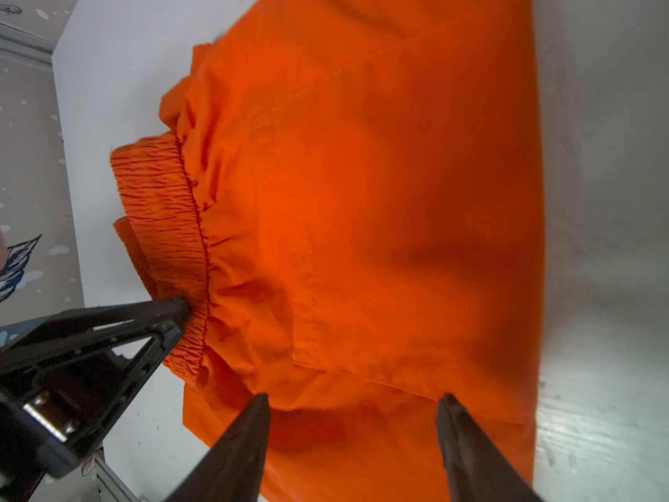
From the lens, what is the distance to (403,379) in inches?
5.13

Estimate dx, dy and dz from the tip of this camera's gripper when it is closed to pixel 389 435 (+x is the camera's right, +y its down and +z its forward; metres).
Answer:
(0.020, 0.032, 0.037)

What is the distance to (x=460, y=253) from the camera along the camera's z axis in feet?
0.367

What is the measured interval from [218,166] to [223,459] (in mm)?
158

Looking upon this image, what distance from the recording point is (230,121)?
17.3cm

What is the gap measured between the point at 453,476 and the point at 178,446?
1.276 feet

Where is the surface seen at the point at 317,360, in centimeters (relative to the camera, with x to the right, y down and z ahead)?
(-0.9, 5.7, 15.8)

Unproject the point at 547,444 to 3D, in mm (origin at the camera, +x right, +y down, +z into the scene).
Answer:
(94, 80, 118)

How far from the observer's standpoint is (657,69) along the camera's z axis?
0.285 feet

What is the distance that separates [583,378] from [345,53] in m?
0.160

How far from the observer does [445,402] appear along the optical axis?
86mm

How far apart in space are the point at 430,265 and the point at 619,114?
0.277 feet

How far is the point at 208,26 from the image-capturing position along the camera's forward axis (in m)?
0.239

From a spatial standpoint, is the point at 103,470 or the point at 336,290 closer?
the point at 336,290

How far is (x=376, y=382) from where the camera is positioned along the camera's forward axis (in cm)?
13.7

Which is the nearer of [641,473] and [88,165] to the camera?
[641,473]

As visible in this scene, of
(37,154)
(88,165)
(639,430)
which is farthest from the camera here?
(37,154)

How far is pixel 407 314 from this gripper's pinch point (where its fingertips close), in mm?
47

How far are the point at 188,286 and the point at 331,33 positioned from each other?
0.178m

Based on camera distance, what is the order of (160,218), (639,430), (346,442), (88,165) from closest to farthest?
(639,430), (346,442), (160,218), (88,165)

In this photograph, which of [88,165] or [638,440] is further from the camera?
[88,165]

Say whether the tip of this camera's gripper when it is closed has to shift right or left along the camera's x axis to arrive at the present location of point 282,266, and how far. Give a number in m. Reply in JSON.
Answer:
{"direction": "left", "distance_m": 0.036}

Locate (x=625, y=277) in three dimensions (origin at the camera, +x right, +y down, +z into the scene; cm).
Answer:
(10.9, 0.9, 9.7)

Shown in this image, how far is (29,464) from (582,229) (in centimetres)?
28.0

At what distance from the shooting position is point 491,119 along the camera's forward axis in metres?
0.101

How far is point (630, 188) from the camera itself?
0.309ft

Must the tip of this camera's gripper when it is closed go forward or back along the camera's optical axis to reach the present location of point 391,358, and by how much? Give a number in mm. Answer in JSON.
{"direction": "forward", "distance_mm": 38}
